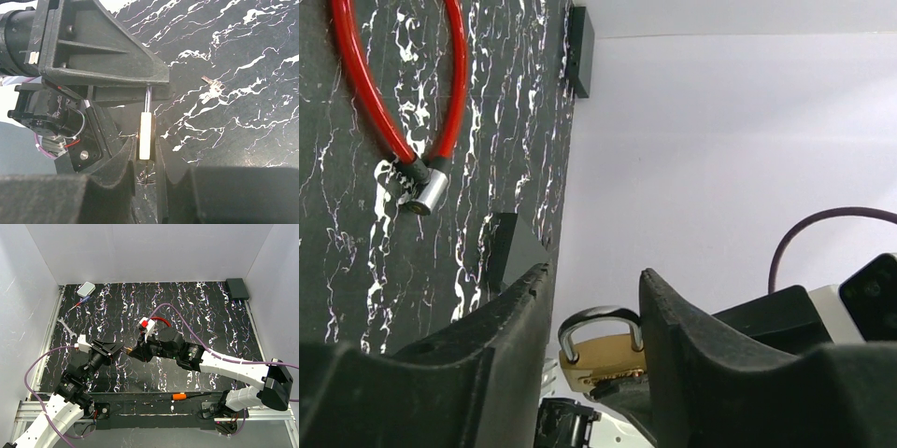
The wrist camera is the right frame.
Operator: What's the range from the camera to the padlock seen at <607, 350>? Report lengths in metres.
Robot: 0.162 m
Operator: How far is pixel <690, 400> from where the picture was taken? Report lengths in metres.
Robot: 0.063 m
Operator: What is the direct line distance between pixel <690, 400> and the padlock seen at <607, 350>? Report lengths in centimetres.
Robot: 10.2 cm
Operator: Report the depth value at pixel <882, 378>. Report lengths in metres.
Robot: 0.032 m
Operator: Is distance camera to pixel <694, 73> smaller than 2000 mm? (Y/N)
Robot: Y
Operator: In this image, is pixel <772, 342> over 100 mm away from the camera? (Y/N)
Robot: Y
